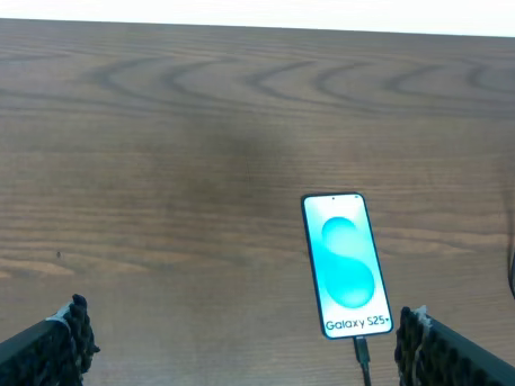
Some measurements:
Say whether the phone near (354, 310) is less than 170 millimetres from the pincer tips.
no

